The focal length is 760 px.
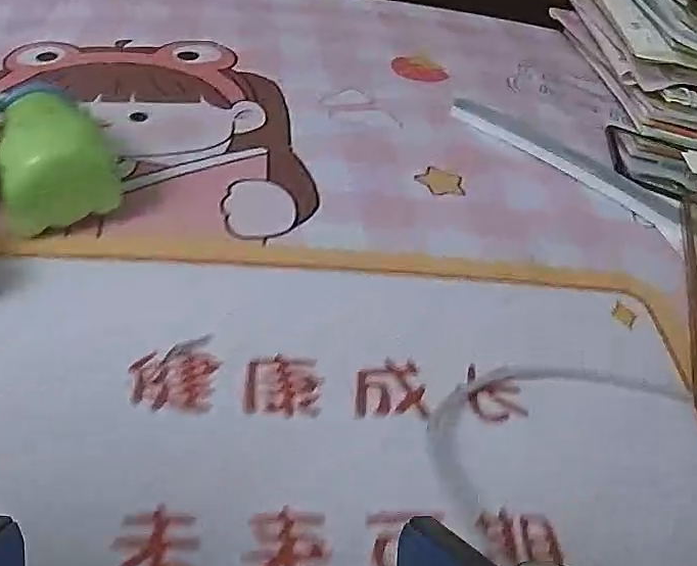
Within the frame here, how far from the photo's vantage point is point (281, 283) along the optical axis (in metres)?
0.302

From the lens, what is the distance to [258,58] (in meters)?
0.469

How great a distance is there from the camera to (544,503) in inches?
9.50

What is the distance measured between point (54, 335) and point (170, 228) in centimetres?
7.8

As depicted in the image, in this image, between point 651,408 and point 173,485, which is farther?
point 651,408

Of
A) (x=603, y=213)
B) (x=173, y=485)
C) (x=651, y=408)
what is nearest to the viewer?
(x=173, y=485)

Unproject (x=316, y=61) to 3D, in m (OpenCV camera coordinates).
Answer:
(-0.017, -0.142, 0.477)

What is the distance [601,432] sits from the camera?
0.270 m

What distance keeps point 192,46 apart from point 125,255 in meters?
0.224

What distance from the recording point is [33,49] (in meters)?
0.444

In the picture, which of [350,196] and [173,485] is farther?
[350,196]

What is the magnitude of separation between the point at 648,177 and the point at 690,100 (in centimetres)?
7.8

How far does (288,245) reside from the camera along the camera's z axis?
322 millimetres

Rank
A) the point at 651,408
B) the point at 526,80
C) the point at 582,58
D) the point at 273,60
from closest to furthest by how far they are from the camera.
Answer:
the point at 651,408 < the point at 273,60 < the point at 526,80 < the point at 582,58

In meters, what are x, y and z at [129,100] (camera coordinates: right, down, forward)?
(-0.118, -0.103, 0.402)

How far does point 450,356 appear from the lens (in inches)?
11.28

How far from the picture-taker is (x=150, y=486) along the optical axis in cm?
21.9

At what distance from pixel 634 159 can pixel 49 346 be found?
35.4 centimetres

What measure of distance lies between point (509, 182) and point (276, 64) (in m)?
0.168

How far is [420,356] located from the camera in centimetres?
28.4

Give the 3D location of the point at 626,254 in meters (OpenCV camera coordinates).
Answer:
(0.140, -0.016, 0.366)

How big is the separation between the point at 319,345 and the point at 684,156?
0.993ft

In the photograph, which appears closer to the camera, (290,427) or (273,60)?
(290,427)
